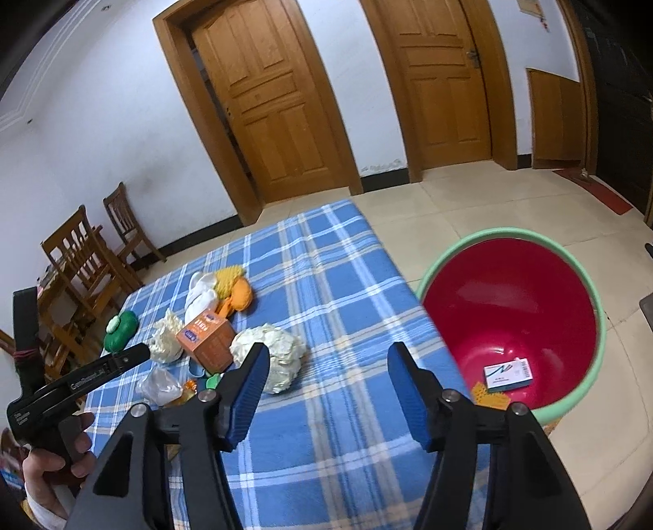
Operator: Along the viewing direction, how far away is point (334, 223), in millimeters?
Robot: Maybe 380mm.
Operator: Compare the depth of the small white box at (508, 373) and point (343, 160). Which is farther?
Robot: That's point (343, 160).
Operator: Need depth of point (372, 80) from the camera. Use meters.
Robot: Somewhere near 1.167m.
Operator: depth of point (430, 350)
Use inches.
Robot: Around 7.3in.
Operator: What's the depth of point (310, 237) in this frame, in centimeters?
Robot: Close to 37.1cm.
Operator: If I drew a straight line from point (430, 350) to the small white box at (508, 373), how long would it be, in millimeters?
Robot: 294mm or so.
